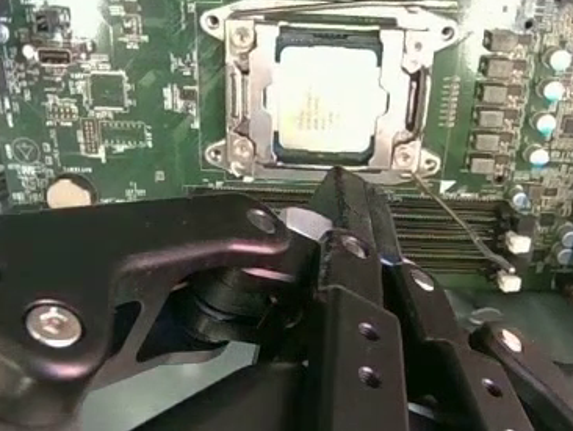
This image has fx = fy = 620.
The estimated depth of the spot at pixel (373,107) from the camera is 0.259 m.
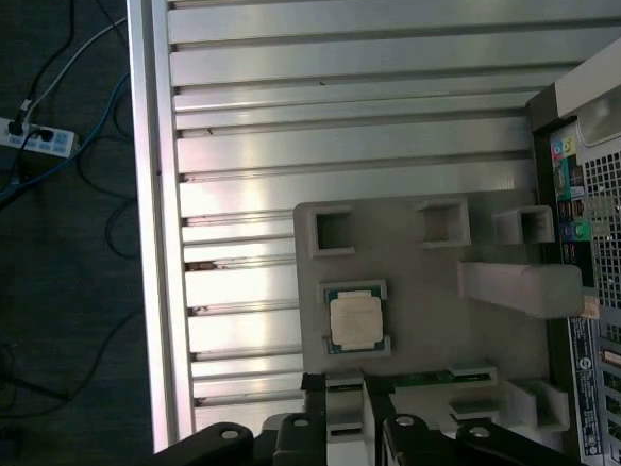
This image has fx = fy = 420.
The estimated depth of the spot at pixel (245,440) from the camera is 0.103 m.
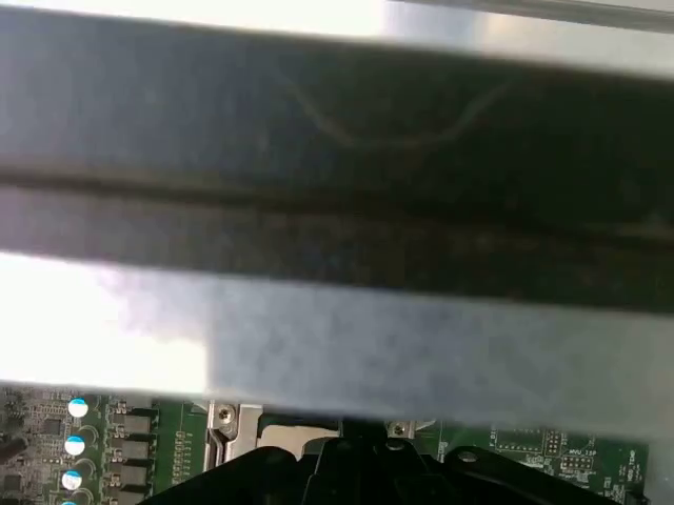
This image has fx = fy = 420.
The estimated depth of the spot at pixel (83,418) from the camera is 0.170 m.
